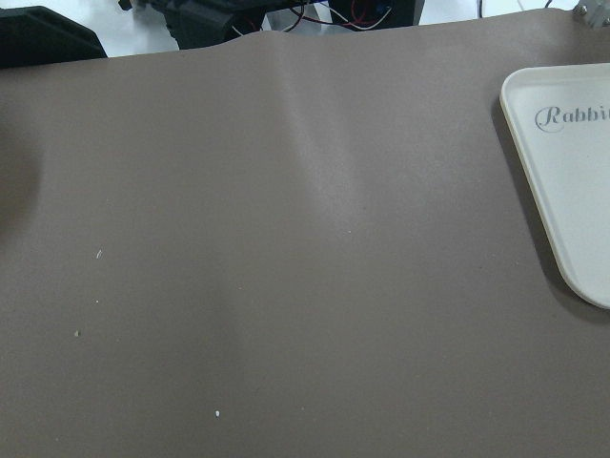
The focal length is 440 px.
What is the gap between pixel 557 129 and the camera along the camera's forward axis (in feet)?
1.249

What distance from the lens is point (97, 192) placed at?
0.356 m

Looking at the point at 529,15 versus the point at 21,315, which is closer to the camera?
the point at 21,315

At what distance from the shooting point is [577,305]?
0.317 m

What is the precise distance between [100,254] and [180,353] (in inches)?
3.95

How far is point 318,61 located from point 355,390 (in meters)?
0.293

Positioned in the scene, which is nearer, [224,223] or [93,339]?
[93,339]

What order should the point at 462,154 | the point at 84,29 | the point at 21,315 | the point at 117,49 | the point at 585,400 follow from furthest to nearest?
the point at 117,49, the point at 84,29, the point at 462,154, the point at 21,315, the point at 585,400

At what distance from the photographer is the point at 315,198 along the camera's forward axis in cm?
35.4

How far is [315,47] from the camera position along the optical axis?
425mm

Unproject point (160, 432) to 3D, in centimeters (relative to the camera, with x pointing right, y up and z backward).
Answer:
(-9.2, -12.8, -28.1)

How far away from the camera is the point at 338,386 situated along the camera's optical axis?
293mm

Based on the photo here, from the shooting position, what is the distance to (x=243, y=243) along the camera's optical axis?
0.337 meters

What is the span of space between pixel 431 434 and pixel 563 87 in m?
0.325

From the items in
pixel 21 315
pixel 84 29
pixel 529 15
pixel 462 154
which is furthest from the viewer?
pixel 529 15

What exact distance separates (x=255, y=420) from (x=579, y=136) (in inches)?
13.66

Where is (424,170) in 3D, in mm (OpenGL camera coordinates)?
(98, 51, -366)

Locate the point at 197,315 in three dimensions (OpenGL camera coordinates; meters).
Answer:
(-0.076, -0.059, -0.314)

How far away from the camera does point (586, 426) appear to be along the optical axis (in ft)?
0.929

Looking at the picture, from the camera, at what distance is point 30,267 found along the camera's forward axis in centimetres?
32.9

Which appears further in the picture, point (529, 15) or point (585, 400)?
point (529, 15)

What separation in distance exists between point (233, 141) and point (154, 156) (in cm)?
6.6

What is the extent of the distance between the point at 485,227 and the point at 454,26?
22.1 centimetres
